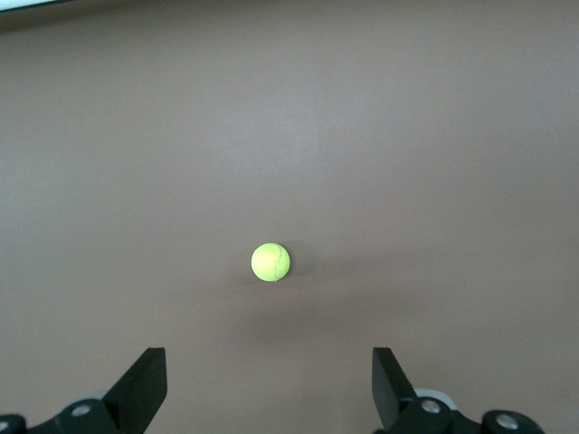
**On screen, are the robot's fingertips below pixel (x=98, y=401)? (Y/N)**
N.

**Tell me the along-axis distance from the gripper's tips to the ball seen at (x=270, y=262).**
Approx. 0.41 meters.

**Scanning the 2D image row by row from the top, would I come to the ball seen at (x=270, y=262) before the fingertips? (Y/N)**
Y.

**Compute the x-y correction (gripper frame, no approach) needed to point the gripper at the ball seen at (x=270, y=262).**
Left 0.03 meters, down 0.04 meters.

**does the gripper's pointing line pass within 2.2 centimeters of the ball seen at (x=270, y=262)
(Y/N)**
N.

